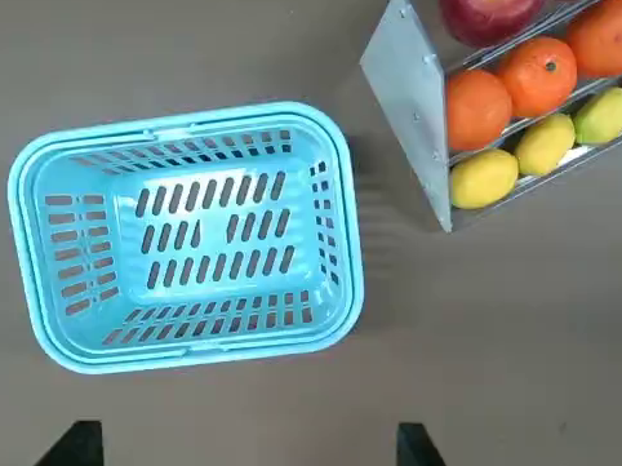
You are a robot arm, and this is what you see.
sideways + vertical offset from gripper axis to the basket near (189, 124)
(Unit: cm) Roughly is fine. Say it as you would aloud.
left by eight centimetres and up by fourteen centimetres
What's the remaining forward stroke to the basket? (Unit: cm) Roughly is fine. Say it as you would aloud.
thirty-two centimetres
